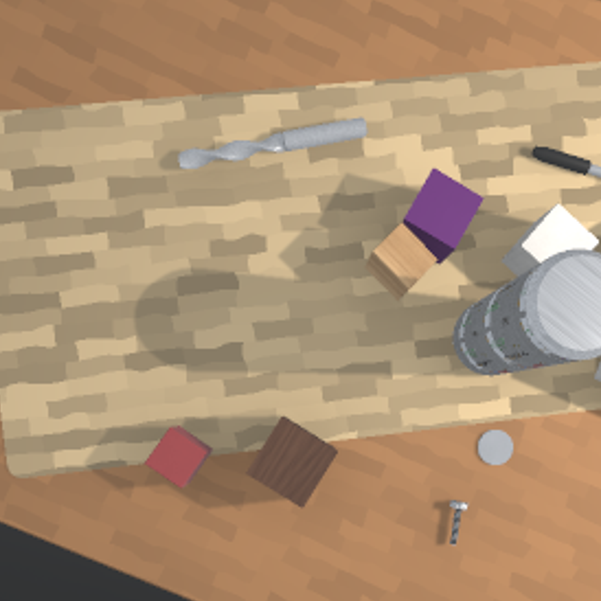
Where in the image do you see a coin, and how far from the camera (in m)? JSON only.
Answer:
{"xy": [494, 446], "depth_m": 0.369}

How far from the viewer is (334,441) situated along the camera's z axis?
0.37 metres

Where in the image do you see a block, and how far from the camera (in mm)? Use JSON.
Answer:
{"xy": [400, 262], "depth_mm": 355}

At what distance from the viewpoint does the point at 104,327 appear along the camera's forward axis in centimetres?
38.9

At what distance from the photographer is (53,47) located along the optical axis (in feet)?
1.41

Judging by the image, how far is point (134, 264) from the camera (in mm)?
398

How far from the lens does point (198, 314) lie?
1.282 ft

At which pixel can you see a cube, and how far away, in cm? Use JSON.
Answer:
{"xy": [292, 461], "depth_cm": 32.9}

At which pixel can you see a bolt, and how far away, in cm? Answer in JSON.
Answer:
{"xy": [457, 518], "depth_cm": 35.3}

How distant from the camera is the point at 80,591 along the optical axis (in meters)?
0.82

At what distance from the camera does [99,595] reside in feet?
2.72

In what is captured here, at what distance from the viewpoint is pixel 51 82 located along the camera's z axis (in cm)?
42.5

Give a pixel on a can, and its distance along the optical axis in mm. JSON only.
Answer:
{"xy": [547, 316], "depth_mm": 254}
